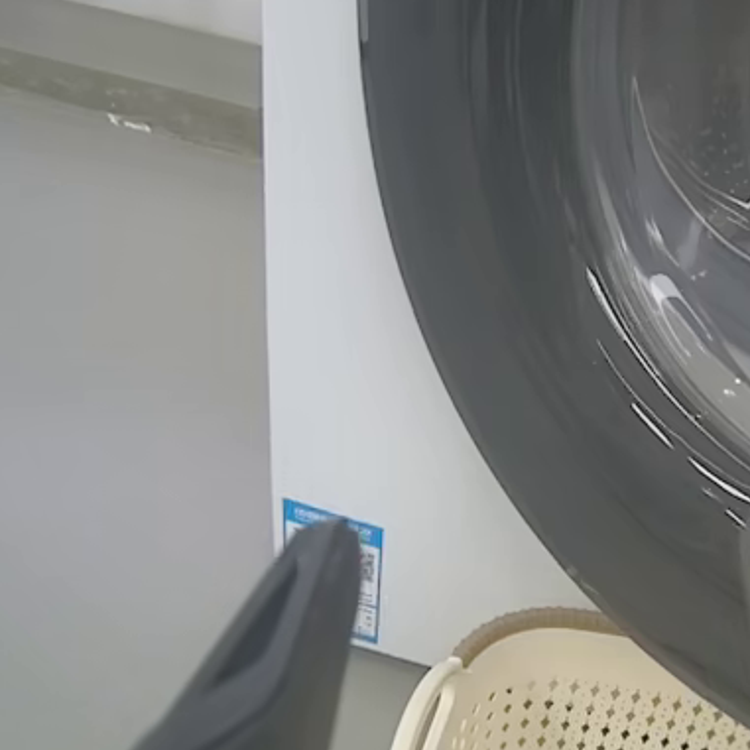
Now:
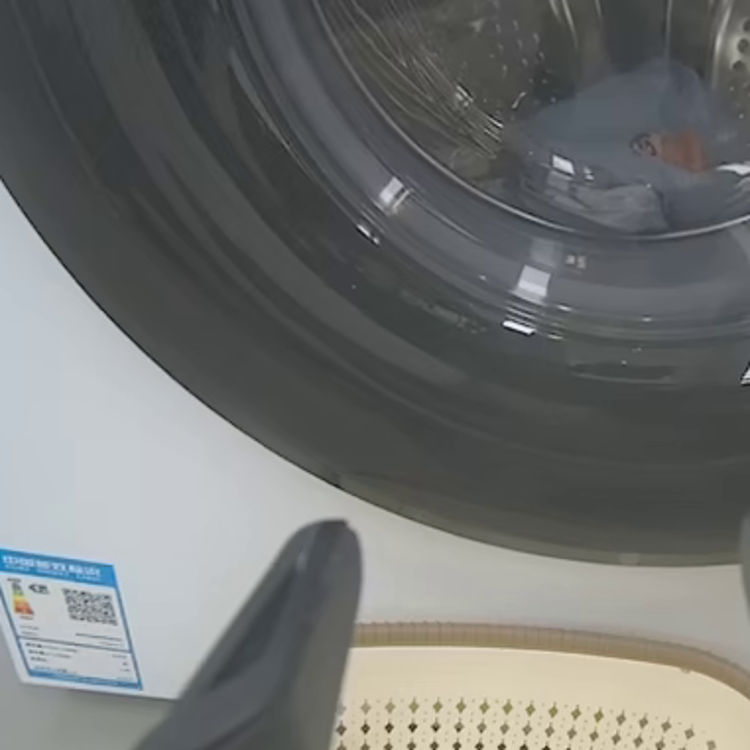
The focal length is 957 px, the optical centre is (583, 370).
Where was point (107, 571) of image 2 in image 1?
[377, 533]
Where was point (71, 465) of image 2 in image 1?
[370, 440]
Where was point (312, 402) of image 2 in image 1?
[592, 410]
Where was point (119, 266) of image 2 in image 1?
[461, 280]
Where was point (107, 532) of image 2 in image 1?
[384, 501]
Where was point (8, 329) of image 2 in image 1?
[349, 321]
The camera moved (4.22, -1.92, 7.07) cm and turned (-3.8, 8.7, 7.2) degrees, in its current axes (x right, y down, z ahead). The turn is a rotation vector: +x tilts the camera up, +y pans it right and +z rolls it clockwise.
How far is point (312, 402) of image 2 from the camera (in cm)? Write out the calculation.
Match in image 1: (592, 410)
Lens distortion: small
Corrected for the turn = (592, 410) rotated by (3.8, -8.7, -7.2) degrees = (447, 354)
Disparity in x = 447 - 312 = 135 px
Pixels from centre = 447 - 583 = -136 px
Depth = (focal length × move right - pixels from centre × move ahead) / disparity = (957 × 4.22 - (-136) × 7.07) / 135 = (4038.54 - (-961.52)) / 135 = 5000.06 / 135 = 37.0 cm
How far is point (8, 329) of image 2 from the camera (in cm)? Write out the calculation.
Match in image 1: (349, 321)
Lens distortion: too large to triangulate
Depth by eye ≈ 38.8 cm
